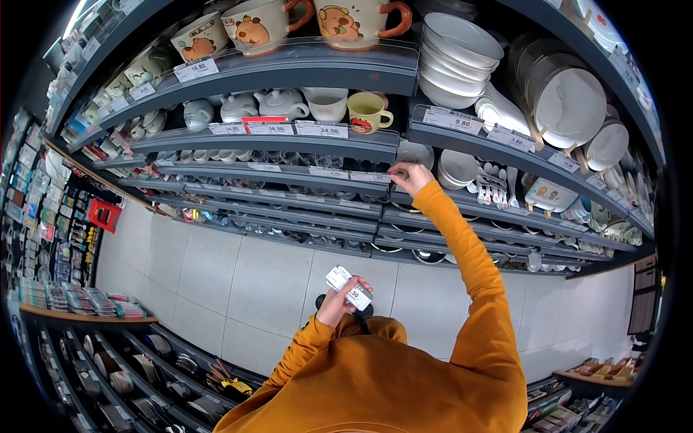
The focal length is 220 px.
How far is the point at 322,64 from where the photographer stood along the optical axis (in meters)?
0.269

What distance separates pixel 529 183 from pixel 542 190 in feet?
0.192

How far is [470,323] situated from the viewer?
0.298m

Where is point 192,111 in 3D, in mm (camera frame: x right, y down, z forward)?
(-335, -258, 395)

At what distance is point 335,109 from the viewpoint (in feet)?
1.156

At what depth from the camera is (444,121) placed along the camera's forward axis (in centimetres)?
29.7

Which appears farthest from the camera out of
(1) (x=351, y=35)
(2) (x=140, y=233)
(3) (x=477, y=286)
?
(2) (x=140, y=233)

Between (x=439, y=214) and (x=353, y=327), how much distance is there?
0.383 m

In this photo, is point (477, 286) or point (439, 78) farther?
point (477, 286)

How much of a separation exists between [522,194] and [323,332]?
0.718 metres

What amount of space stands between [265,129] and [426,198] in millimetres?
360

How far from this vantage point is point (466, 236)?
376 mm

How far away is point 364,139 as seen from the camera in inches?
15.70

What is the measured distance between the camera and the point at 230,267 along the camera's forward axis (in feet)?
5.225

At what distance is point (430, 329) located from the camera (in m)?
1.280

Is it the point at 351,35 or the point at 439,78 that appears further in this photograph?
the point at 439,78

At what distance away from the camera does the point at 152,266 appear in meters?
1.731

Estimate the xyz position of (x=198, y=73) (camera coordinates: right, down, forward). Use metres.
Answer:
(-0.227, -0.248, 0.254)

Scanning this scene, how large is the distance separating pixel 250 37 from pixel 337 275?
18.09 inches

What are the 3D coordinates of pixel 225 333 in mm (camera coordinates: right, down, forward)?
(-887, 909, 1474)

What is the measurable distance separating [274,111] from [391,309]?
1.406m

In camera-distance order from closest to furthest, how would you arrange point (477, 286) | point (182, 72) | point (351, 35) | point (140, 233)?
1. point (351, 35)
2. point (182, 72)
3. point (477, 286)
4. point (140, 233)
